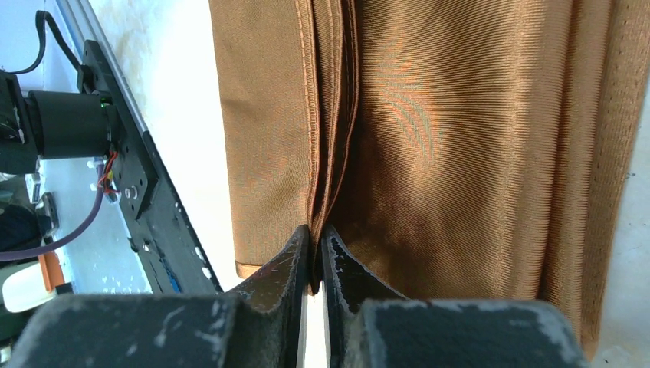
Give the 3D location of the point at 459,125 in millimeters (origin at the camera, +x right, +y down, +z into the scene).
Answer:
(45, -20, 110)

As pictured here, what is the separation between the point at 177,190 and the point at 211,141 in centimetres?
7.5

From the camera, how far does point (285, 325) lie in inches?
2.51

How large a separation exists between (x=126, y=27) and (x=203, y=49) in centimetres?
14.5

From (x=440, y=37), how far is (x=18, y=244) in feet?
9.89

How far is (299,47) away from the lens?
0.15 metres

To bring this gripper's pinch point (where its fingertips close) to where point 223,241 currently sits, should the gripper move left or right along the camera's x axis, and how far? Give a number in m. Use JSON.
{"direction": "left", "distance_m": 0.068}

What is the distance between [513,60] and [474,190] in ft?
0.13

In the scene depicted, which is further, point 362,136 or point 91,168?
point 91,168

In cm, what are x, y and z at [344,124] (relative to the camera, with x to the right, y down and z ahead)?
(0.8, -2.5, 13.6)

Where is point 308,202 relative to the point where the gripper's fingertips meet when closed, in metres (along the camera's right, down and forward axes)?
(-0.004, -0.013, 0.002)

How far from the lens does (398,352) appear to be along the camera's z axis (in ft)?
0.10

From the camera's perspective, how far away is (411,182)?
0.410 feet

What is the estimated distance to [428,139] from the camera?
0.12 m

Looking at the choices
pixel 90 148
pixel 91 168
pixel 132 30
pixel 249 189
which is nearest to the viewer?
pixel 249 189

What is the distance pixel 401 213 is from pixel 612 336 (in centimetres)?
7.1

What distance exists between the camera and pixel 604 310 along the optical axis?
0.09 m

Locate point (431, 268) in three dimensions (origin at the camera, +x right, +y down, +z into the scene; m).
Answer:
(0.040, 0.031, 0.124)

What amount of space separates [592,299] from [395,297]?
64 mm

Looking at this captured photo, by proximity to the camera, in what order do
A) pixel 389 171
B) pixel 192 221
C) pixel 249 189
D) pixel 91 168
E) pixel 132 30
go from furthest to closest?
pixel 91 168, pixel 132 30, pixel 192 221, pixel 249 189, pixel 389 171

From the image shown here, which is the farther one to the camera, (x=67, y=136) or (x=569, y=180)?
(x=67, y=136)

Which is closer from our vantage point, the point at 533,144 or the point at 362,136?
the point at 533,144

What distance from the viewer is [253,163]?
0.593 feet

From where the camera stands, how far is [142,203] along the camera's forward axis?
1.012 feet

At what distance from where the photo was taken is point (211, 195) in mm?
237

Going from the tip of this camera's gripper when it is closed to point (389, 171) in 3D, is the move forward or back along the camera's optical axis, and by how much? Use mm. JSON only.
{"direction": "back", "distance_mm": 18}

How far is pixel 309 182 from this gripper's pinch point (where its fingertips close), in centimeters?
2.3
